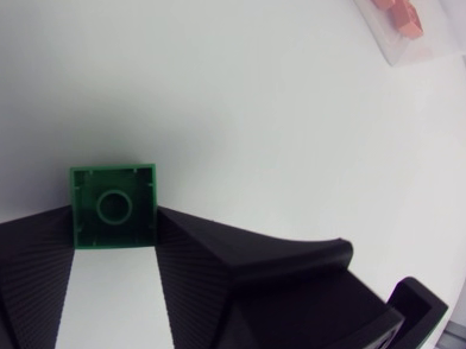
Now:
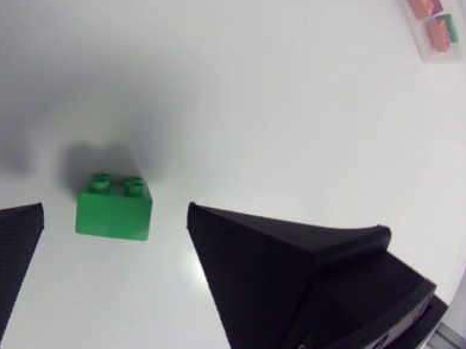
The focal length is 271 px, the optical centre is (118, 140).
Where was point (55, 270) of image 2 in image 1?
out of view
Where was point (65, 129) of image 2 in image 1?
out of view
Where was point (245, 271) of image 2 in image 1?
on the gripper
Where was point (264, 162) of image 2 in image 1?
[124, 257]
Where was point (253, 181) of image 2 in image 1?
[112, 278]
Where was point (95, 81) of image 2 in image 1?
out of view
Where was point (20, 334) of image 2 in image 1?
out of view
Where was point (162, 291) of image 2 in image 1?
out of view
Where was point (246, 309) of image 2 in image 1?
on the gripper
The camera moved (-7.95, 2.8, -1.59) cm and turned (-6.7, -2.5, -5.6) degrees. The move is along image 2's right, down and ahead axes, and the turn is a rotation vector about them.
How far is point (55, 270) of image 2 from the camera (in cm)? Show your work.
Same point in image 1: out of view, so can't triangulate
Estimated depth ≈ 14.5 cm
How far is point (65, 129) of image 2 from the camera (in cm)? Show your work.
Same point in image 1: out of view, so can't triangulate
Estimated depth ≈ 14.2 cm
